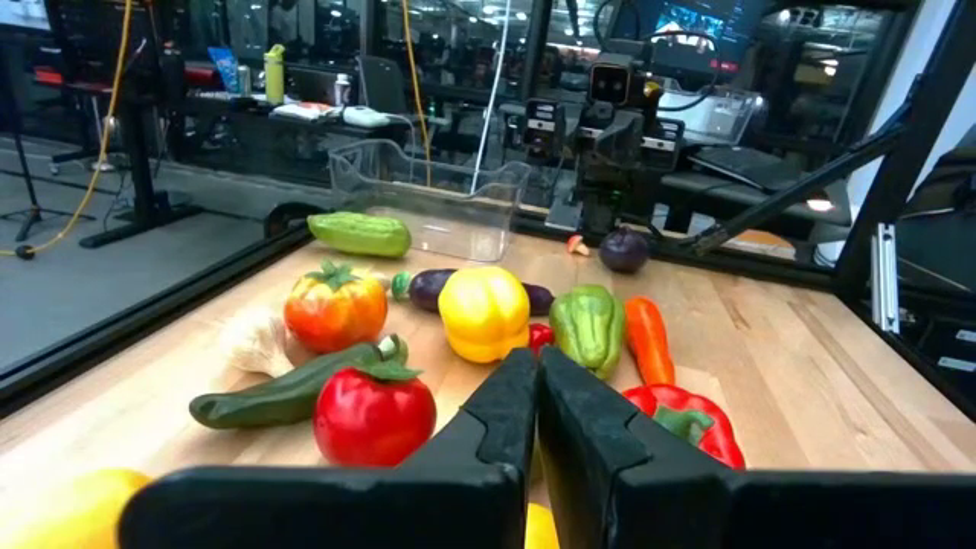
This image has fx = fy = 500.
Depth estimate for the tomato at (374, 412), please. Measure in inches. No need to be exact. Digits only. 11
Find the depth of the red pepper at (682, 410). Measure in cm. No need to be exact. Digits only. 28
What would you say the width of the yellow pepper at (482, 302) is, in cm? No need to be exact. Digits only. 7
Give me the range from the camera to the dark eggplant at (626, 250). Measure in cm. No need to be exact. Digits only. 66
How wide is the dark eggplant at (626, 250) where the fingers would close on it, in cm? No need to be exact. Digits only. 6
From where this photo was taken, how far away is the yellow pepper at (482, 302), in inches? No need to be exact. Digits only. 16
